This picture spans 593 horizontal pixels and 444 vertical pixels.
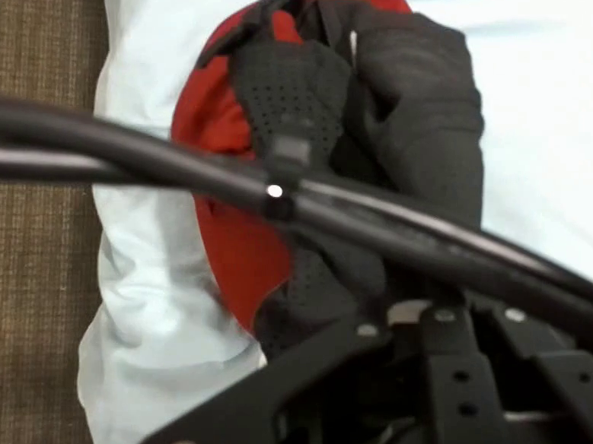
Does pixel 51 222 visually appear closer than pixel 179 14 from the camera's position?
No

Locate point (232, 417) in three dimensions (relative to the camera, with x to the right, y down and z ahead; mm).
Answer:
(-11, 33, 94)

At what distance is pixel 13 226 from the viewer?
116.2cm

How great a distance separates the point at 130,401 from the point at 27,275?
88.2 cm

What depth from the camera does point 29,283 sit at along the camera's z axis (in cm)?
115.3

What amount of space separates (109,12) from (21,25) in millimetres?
864

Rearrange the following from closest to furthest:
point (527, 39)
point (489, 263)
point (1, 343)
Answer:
point (489, 263), point (527, 39), point (1, 343)

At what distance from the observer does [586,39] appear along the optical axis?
46.9cm

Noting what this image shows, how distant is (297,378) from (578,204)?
1.363ft

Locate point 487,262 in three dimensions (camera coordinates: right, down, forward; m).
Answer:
(0.037, 0.008, 0.104)

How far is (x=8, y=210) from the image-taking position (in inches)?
45.84

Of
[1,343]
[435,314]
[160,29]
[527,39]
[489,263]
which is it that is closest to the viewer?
[489,263]

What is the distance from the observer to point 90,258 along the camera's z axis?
1.177 m

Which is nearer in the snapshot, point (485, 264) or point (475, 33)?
point (485, 264)

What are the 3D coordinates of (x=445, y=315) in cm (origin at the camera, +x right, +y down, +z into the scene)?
(3.5, 2.2, 12.7)

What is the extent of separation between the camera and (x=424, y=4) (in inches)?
17.53

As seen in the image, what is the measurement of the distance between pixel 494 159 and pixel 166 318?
10.96 inches

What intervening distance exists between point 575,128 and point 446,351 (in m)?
0.418

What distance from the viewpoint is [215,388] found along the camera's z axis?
0.374 m

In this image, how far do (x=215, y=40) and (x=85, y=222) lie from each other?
90.4cm

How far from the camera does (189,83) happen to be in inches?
14.72

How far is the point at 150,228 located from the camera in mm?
389

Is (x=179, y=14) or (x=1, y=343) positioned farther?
(x=1, y=343)
